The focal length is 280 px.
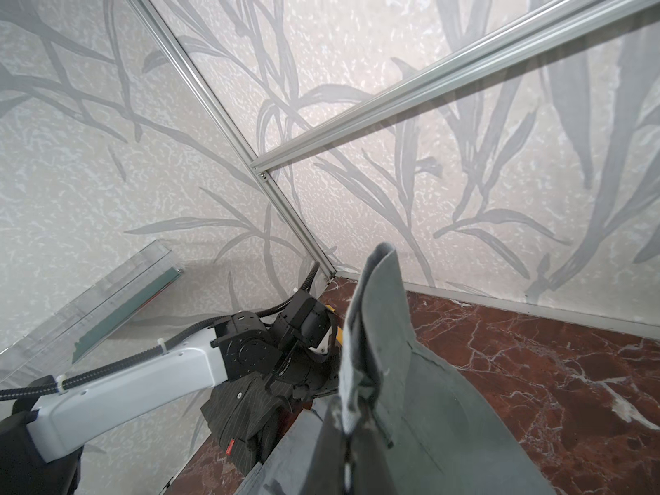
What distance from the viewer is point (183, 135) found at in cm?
70.8

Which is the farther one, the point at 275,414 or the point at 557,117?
the point at 275,414

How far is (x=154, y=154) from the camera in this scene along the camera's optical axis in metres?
0.677

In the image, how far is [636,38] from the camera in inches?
8.93

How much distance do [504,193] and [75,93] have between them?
0.825 metres

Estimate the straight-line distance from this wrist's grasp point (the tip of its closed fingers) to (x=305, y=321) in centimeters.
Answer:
32.4

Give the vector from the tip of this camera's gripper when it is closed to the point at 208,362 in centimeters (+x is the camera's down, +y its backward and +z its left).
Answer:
(8.0, -25.3, 15.1)

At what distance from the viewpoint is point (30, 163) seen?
56.5 centimetres

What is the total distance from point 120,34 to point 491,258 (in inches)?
34.59

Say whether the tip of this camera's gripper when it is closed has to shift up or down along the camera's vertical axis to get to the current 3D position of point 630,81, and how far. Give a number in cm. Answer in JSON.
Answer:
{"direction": "up", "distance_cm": 19.5}

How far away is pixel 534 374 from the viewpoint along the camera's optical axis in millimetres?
385

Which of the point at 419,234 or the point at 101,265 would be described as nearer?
the point at 419,234

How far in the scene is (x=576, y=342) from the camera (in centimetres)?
38.3

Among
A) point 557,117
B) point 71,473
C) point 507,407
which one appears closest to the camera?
point 557,117

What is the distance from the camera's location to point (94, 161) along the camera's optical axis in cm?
61.7

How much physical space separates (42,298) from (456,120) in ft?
2.669

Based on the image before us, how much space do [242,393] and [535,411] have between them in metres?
0.546

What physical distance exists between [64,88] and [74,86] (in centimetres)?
1.5

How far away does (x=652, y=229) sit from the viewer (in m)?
0.301

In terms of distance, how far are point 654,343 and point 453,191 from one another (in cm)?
31.4

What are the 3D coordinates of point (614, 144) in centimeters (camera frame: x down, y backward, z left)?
(-10.2, -27.9, -30.0)

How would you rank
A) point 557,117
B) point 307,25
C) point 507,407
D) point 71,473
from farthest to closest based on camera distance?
point 307,25, point 507,407, point 71,473, point 557,117

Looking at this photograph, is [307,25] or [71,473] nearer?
[71,473]

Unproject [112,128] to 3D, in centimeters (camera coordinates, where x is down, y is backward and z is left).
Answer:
(-24.3, -63.2, 46.9)

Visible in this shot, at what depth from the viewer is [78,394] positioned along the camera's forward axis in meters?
0.305

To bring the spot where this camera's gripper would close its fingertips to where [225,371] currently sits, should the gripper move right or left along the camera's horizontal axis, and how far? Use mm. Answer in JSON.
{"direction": "left", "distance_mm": 133}

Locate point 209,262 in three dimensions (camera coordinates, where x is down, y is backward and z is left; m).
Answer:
(0.038, -0.756, 0.316)
